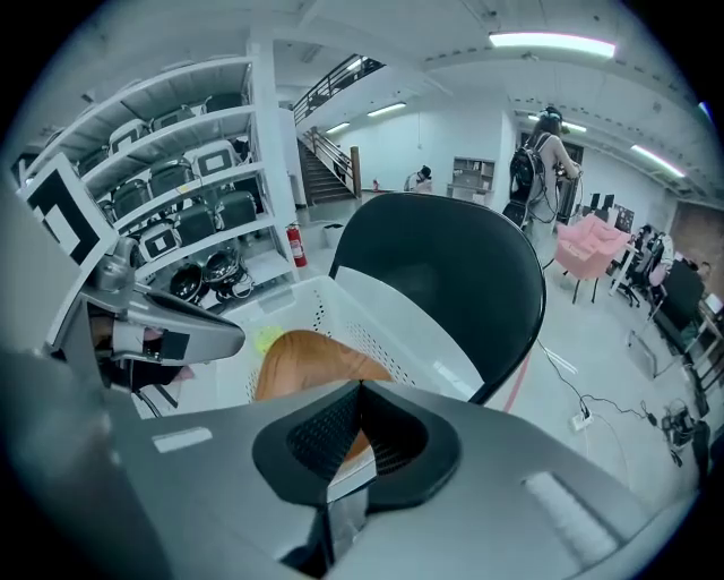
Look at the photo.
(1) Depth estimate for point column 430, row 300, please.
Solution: Approximately 26.4 cm.
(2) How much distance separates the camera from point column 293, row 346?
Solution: The camera is 30.6 cm from point column 293, row 346.
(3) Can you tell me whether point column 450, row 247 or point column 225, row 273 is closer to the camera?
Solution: It looks like point column 450, row 247 is nearer.
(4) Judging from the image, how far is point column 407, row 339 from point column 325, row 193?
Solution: ~433.0 cm
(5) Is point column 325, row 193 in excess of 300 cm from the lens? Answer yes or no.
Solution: yes
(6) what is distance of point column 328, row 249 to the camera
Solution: Roughly 206.8 cm.
